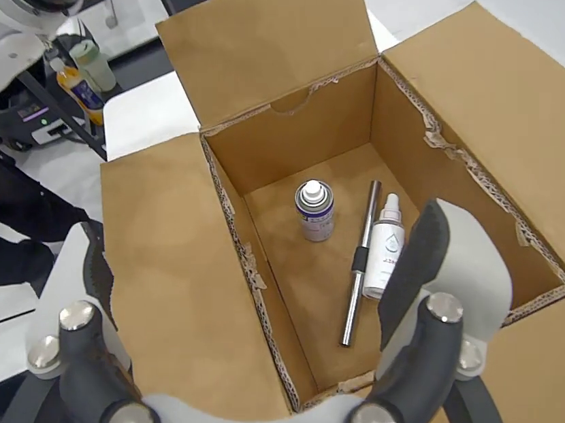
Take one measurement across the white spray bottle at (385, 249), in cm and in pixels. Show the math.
Real size ≈ 13.6 cm
Endpoints: (377, 298), (395, 194)
Apparent size = √((395 - 377)² + (298 - 194)²) = 106 px
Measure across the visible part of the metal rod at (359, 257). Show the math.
Real size ≈ 21.6 cm
Endpoints: (344, 346), (374, 180)
Apparent size = √((374 - 344)² + (346 - 180)²) = 169 px
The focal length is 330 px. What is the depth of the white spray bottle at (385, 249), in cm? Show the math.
Depth = focal length × real size / apparent size = 330 × 13.6 / 106 = 42.3 cm
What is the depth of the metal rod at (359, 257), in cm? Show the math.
Depth = focal length × real size / apparent size = 330 × 21.6 / 169 = 42.2 cm
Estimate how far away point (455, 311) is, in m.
0.07
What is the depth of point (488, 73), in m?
0.33
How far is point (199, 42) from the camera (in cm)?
36.7
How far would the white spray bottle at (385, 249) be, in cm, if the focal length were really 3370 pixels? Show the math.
Depth = focal length × real size / apparent size = 3370 × 13.6 / 106 = 432.4 cm
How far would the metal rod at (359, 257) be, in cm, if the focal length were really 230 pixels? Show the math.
Depth = focal length × real size / apparent size = 230 × 21.6 / 169 = 29.4 cm
